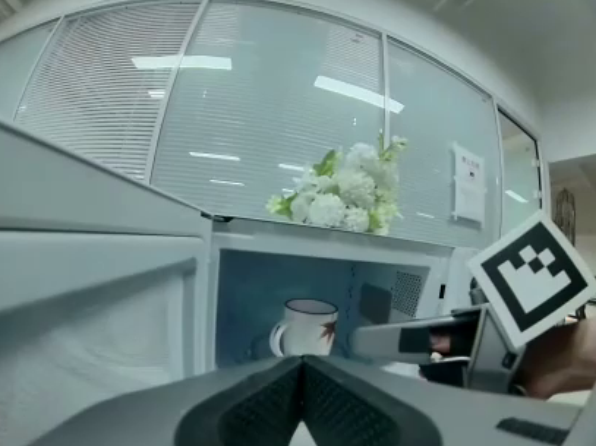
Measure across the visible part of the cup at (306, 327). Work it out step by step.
Physical size ≈ 8.0 cm
Edges: (274, 327), (334, 327)
Size in the image = 334 − 274 = 60 px
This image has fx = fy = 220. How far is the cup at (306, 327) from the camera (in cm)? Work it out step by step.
Distance from the camera = focal length × physical size ÷ size in the image = 220 × 8.0 ÷ 60 = 29.3 cm
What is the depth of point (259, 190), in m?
0.916
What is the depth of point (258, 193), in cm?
91.5
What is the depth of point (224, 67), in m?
0.850
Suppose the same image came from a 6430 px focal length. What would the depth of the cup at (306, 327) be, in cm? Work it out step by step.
Distance from the camera = focal length × physical size ÷ size in the image = 6430 × 8.0 ÷ 60 = 857.3 cm
